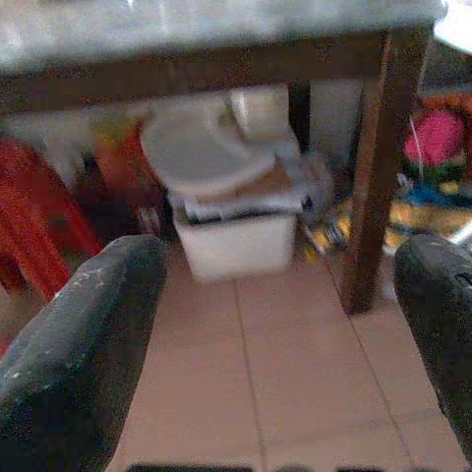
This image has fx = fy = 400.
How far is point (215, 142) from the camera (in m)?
1.109
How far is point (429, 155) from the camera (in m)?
1.034
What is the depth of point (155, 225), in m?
1.208
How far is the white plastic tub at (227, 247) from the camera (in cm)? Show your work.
Actual size ≈ 28.9 cm
Endpoints: (184, 247), (293, 247)
Apparent size = 293 − 184 = 109 px
Distance = focal length × actual size / apparent size = 400 × 28.9 / 109 = 106.1 cm
